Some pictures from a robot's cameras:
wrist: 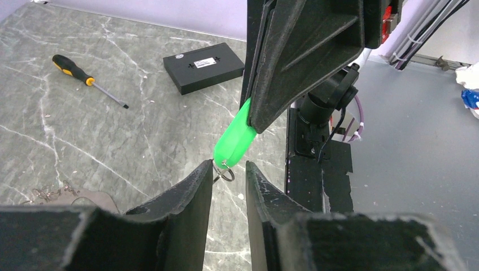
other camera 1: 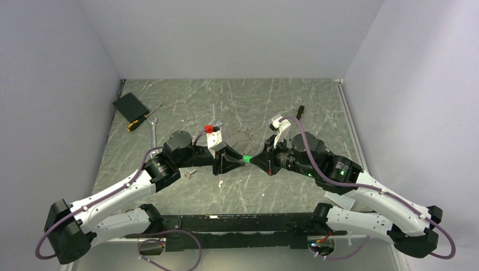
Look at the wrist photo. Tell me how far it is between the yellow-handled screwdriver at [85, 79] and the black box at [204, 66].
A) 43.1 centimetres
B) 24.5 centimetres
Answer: B
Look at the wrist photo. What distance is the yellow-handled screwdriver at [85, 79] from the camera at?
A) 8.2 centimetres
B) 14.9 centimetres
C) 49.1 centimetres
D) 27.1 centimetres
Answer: C
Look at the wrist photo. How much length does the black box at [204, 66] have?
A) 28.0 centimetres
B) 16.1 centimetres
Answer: B
